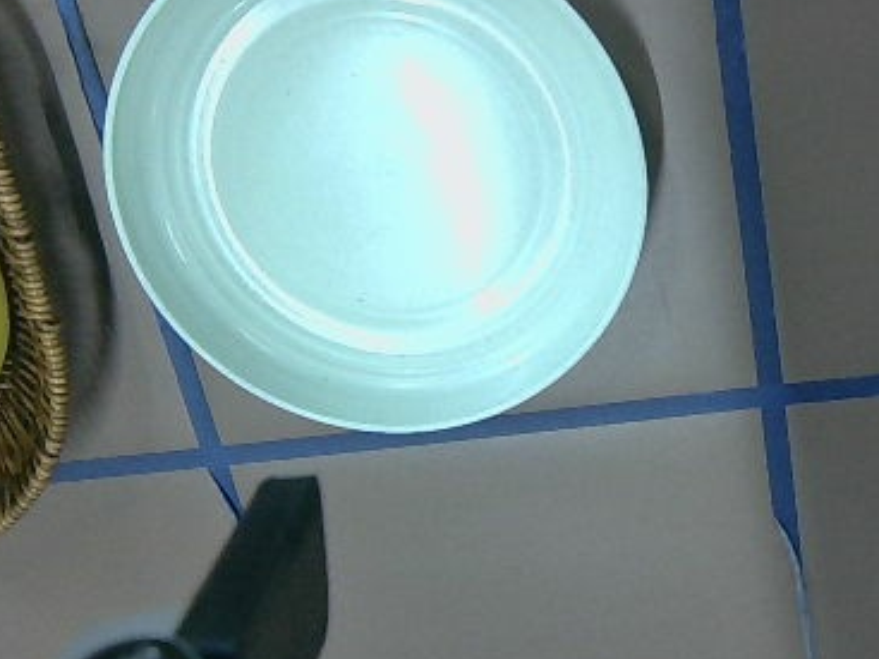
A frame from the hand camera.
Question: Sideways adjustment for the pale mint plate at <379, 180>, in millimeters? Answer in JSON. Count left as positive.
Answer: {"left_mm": 91}

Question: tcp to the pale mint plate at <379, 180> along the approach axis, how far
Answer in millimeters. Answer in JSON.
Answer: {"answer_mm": 264}

